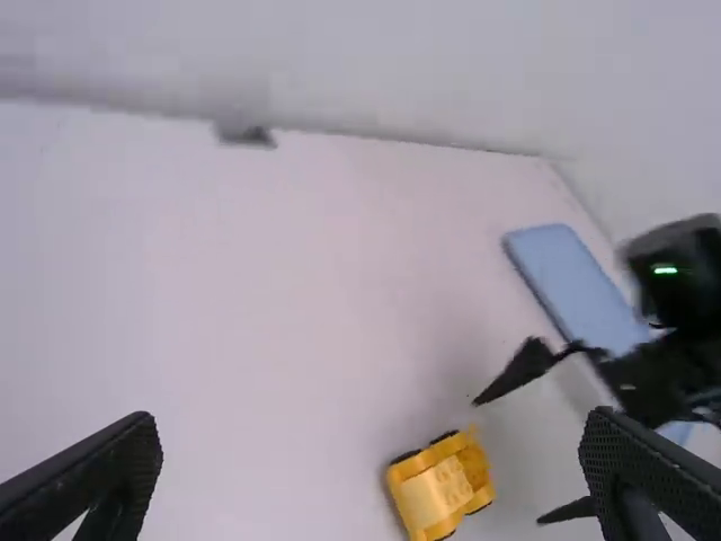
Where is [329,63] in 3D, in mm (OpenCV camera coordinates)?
(-43, -224, 464)

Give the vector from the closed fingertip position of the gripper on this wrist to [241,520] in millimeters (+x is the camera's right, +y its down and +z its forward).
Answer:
(-77, 111, 164)

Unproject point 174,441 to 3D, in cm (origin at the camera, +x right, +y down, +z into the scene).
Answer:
(-11.7, 9.9, 26.0)

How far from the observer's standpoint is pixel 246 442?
284 mm

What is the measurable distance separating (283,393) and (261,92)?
0.314m

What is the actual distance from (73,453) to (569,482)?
1.624 feet

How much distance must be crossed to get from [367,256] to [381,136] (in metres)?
0.249

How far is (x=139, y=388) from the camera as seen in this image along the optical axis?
263 mm

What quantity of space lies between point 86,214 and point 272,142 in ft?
0.676

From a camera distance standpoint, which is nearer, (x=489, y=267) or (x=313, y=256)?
(x=313, y=256)

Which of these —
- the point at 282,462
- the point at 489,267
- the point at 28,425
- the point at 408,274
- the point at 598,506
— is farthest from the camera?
the point at 489,267

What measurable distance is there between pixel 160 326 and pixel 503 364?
1.165 feet

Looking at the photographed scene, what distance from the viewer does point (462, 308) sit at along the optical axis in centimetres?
49.7

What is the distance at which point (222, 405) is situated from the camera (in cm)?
28.7

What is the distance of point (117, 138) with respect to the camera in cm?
34.6

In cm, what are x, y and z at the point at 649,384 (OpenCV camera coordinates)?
(18.3, 7.2, 28.6)

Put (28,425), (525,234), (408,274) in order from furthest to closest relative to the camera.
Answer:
(525,234) → (408,274) → (28,425)

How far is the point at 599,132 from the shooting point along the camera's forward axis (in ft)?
2.981

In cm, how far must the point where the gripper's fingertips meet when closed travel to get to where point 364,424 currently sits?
26.2

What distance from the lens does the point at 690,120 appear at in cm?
78.8

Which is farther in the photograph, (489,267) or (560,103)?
(560,103)

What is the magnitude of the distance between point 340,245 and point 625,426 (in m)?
0.365

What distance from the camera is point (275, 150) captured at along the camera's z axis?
0.451m

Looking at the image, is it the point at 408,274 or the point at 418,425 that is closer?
the point at 418,425

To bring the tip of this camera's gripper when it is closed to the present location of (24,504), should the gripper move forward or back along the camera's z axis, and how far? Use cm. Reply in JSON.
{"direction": "back", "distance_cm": 3.5}

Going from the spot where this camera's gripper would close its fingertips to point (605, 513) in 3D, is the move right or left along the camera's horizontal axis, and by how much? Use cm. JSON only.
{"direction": "right", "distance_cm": 4.6}

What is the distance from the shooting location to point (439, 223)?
565 millimetres
